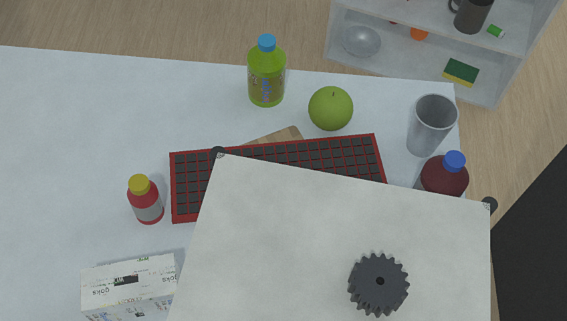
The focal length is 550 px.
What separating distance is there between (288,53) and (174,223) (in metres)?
1.203

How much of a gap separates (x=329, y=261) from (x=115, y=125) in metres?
0.588

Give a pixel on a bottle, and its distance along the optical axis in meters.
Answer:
(266, 72), 0.914 meters

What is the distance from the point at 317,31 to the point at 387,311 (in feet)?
5.429

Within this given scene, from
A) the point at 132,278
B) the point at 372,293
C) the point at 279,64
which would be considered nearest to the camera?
the point at 372,293

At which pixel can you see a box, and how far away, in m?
(129, 288), 0.741 m

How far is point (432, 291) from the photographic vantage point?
0.502 metres

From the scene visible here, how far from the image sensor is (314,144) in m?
0.940

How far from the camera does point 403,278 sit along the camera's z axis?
19.02 inches

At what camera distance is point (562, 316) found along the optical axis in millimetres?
1162

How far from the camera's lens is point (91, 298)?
732 mm

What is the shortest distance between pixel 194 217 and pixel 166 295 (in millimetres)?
155

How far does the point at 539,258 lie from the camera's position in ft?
4.228

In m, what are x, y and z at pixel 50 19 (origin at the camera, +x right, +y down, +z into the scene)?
(-0.853, -0.515, 1.996)

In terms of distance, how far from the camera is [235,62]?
192.3 cm

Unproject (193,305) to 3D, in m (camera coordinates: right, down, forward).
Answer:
(-0.080, 0.130, 0.487)

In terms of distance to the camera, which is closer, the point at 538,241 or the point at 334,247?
the point at 334,247

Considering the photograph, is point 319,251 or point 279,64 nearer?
point 319,251

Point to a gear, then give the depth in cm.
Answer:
[378,285], 47.9 cm

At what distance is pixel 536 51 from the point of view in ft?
6.579
